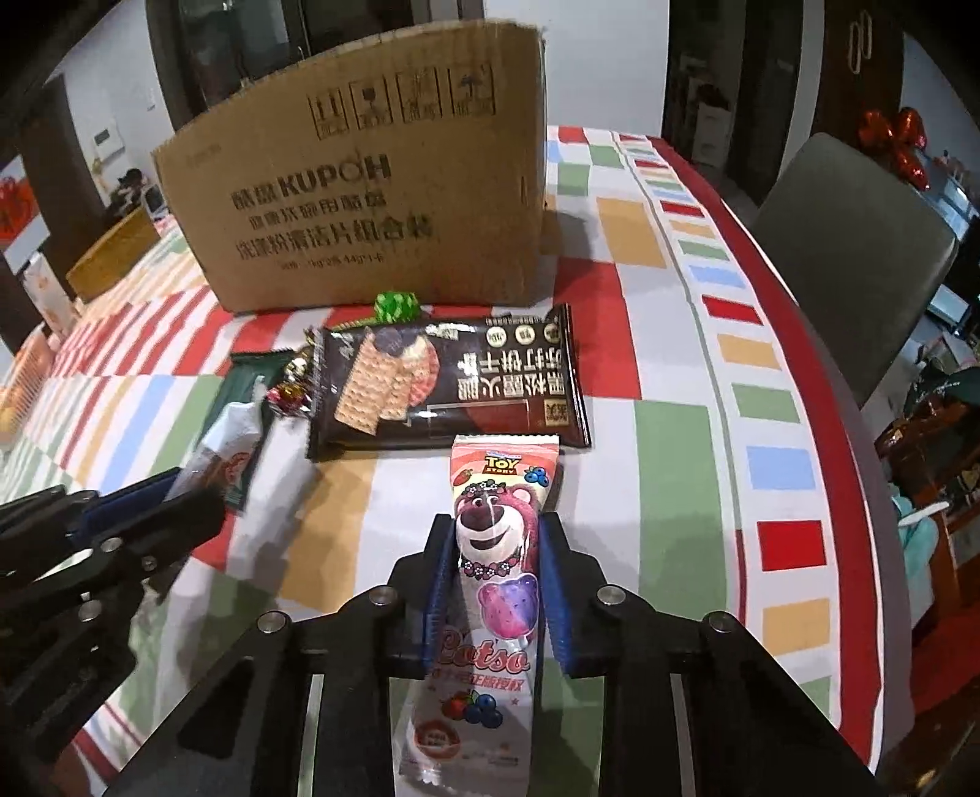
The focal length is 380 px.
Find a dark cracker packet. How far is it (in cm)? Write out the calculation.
Position in the image: (420, 383)
Edges: (443, 318), (449, 445)
Span in the image = √((449 − 443)² + (445 − 318)²) = 127 px
Actual span ≈ 5.3 cm
Distance from the camera = focal length × actual span / span in the image = 380 × 5.3 / 127 = 15.9 cm
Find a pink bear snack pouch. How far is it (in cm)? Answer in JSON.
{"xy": [467, 726], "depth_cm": 8.3}
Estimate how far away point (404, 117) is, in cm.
11.5
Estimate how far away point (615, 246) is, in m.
0.241
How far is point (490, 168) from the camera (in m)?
0.135
